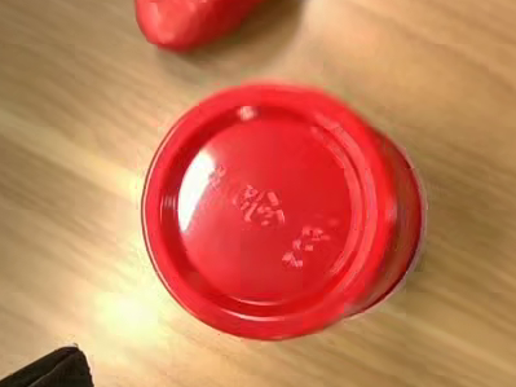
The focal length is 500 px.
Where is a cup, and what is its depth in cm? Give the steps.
Location: (285, 207)
Edges: (229, 89), (329, 325)
Apparent size = sqrt((329 - 229)**2 + (325 - 89)**2) = 256 px
Actual size ~ 6.0 cm
Distance from the camera = focal length * actual size / apparent size = 500 * 6.0 / 256 = 11.7 cm
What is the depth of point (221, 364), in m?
0.23
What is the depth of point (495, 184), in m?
0.22
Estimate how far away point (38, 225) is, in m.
0.24
